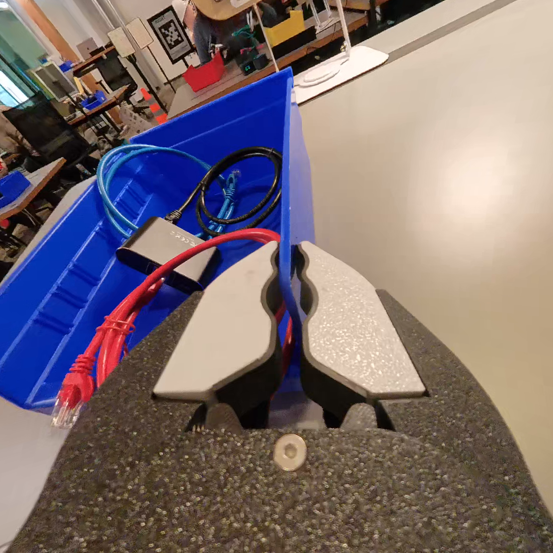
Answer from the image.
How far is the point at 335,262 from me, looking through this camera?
Somewhere near 11 cm.
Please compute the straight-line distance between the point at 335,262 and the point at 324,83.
It's about 52 cm.
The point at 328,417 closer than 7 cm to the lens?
no
